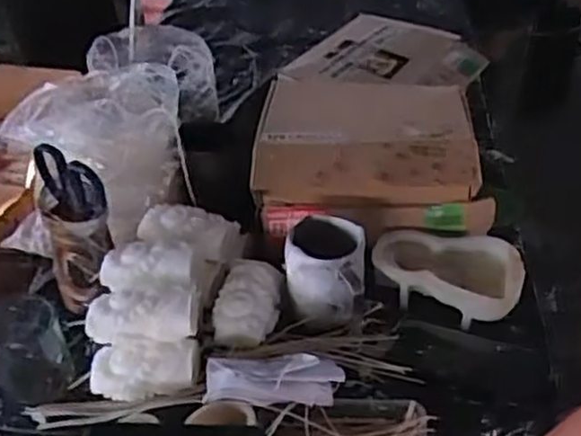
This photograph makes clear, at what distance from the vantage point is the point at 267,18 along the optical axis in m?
1.389

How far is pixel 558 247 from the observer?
2053mm

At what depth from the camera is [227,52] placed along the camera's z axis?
4.257 ft

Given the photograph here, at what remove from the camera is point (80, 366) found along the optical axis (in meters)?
0.787

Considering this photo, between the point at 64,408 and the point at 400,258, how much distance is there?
0.386 m

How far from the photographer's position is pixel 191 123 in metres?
0.953

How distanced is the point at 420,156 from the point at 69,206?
372mm

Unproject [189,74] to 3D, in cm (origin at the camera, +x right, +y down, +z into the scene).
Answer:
(-11.9, -18.2, 98.0)

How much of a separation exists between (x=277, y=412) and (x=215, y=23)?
2.859 ft

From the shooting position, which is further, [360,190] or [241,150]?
[241,150]

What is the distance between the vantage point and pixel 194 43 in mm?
994

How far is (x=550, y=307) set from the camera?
1719 millimetres

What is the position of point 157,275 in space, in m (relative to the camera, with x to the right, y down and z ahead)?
(-0.129, 0.062, 0.773)

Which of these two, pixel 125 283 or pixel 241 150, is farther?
pixel 241 150

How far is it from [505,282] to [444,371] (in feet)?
0.485

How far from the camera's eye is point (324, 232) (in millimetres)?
810

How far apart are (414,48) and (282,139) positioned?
420 mm

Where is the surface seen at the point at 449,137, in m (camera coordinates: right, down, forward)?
(0.186, -0.094, 0.806)

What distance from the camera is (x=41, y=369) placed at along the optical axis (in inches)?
29.95

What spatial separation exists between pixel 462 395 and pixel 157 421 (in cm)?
29.9
